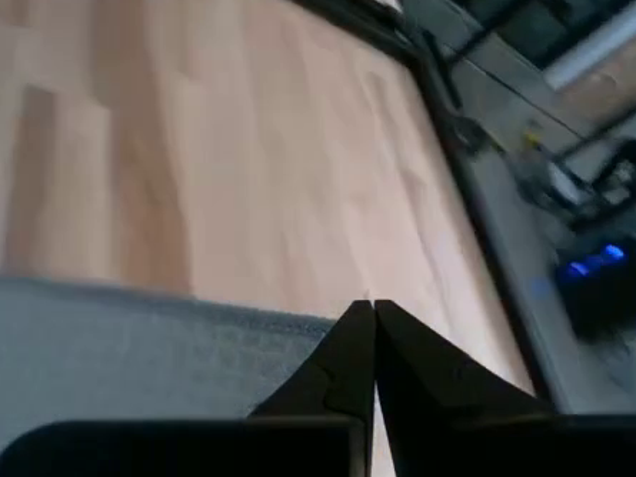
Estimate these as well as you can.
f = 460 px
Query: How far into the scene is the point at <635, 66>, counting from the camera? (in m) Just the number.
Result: 4.499
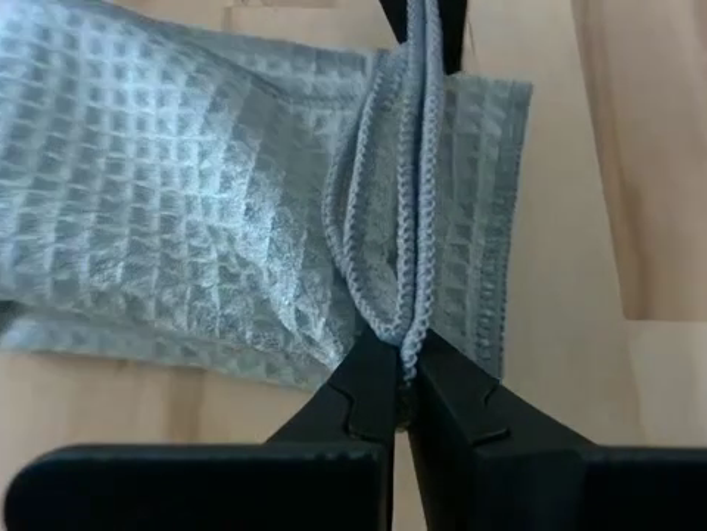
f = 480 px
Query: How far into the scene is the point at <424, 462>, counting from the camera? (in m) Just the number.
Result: 0.080
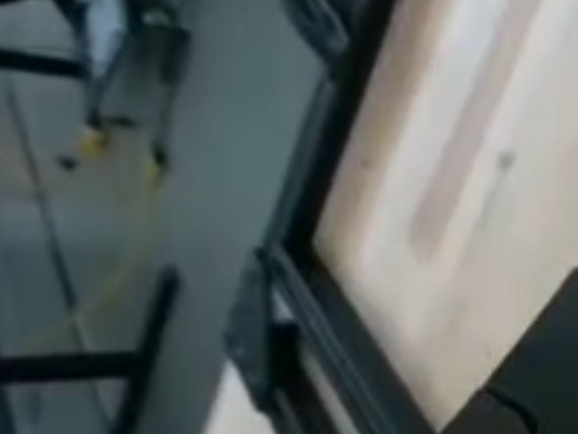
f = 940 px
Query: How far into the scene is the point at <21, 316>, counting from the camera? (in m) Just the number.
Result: 4.830
